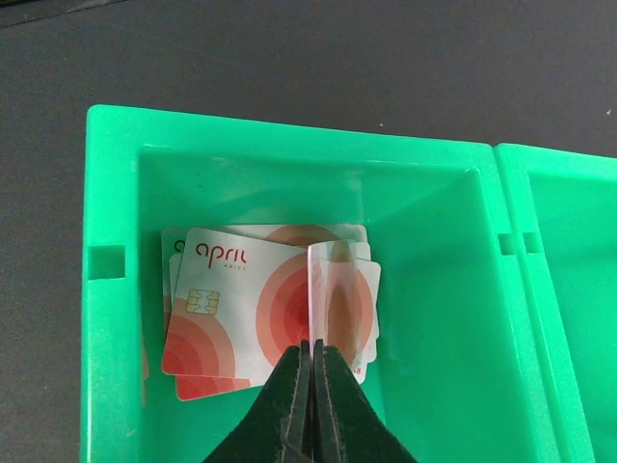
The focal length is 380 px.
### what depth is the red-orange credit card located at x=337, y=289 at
about 5.6 in

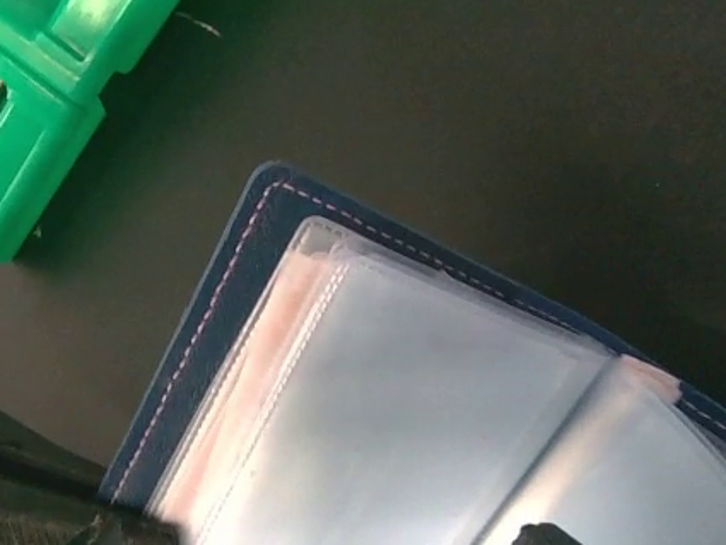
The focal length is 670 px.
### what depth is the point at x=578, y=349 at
about 5.1 in

